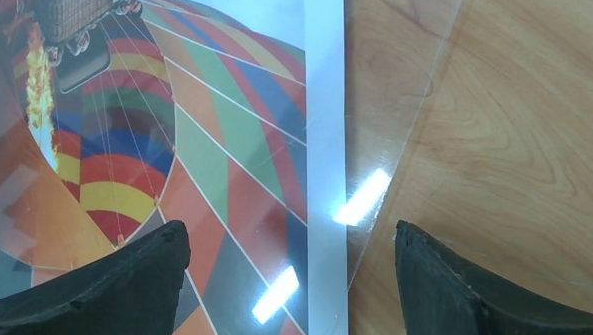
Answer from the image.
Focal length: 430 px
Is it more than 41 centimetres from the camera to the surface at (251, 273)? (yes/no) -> no
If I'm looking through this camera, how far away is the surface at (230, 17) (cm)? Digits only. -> 19.0
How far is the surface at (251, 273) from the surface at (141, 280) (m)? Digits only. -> 0.076
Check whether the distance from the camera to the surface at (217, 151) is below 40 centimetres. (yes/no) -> yes
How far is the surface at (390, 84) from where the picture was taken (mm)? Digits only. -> 160
